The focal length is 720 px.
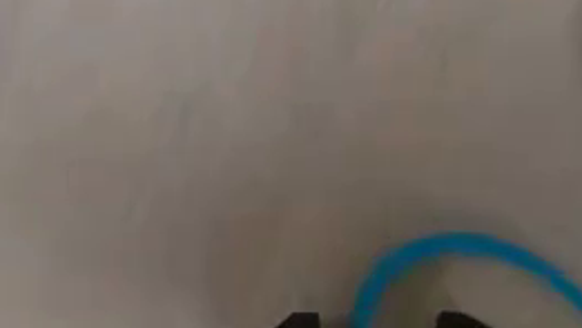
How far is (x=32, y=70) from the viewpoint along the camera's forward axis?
106 mm

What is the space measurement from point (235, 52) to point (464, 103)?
0.108 feet

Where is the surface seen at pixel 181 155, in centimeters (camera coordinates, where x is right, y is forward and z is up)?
(-1.6, 10.6, 0.1)

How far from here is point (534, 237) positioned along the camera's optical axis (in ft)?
0.340

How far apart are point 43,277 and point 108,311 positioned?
0.011 meters

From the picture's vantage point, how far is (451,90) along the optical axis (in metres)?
0.102

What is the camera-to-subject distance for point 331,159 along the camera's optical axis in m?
0.104

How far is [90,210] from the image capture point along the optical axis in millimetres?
108

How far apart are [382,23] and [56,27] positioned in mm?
46

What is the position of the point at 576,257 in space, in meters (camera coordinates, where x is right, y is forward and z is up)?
(0.041, 0.103, -0.014)

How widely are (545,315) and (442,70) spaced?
39 millimetres

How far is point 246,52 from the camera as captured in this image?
0.339ft

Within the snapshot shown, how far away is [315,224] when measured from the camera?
0.106 metres

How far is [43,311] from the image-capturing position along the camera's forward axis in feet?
0.363

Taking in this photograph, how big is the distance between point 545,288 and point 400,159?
0.029 m

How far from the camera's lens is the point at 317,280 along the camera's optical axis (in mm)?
107

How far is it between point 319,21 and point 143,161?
0.107 feet

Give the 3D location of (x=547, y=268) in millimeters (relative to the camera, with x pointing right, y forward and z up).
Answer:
(37, 104, -15)
